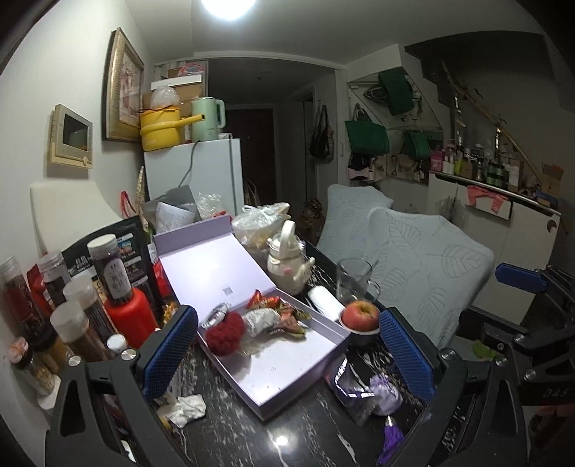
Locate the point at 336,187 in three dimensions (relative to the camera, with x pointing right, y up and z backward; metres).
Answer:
(0.259, 0.249, -1.152)

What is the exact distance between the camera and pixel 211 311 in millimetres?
423

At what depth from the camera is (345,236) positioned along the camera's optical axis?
1.033 m

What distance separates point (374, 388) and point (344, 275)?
262mm

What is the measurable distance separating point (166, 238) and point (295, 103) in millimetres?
3375

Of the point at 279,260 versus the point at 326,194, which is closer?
the point at 279,260

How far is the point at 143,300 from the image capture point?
34.0 centimetres

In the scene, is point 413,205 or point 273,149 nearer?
point 413,205

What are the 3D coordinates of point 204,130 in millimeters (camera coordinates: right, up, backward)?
(-423, 534, -1003)

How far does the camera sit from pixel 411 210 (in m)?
2.138

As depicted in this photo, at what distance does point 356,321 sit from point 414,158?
7.894ft

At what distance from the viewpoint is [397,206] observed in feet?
7.555

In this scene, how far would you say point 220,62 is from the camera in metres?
1.548

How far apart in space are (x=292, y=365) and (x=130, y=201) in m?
1.006

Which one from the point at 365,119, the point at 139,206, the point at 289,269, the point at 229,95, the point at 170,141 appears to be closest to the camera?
the point at 289,269

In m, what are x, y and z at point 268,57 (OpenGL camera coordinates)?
(-0.157, 1.499, -1.446)

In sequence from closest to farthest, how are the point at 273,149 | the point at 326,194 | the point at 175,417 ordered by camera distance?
the point at 175,417 → the point at 326,194 → the point at 273,149

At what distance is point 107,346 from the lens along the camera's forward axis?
219 millimetres

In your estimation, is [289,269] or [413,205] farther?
[413,205]

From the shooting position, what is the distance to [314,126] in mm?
2354

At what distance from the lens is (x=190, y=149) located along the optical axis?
0.986m

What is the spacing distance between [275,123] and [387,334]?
4.191m

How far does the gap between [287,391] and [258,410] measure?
0.183 ft
